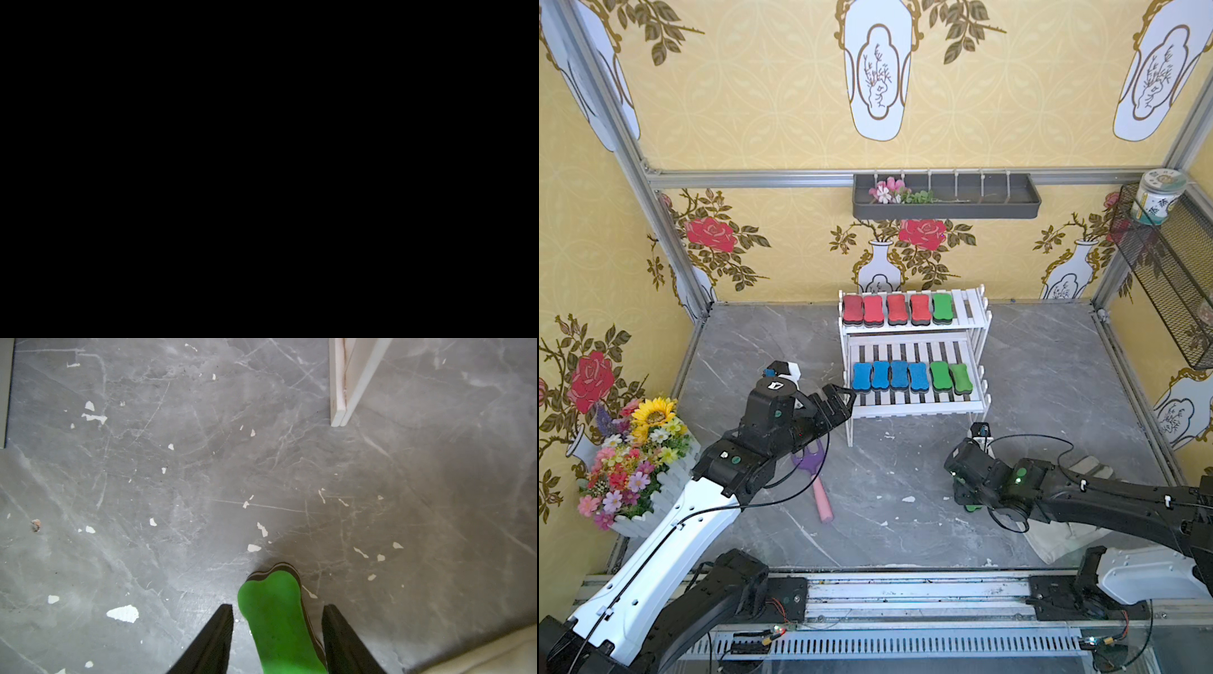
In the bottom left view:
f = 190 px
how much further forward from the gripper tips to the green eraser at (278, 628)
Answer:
7 mm.
